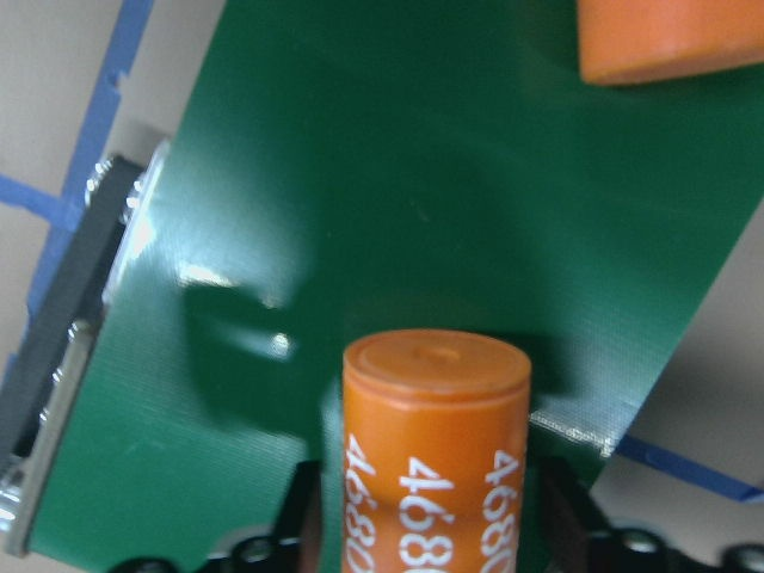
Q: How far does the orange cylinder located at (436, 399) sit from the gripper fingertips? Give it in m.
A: 0.055
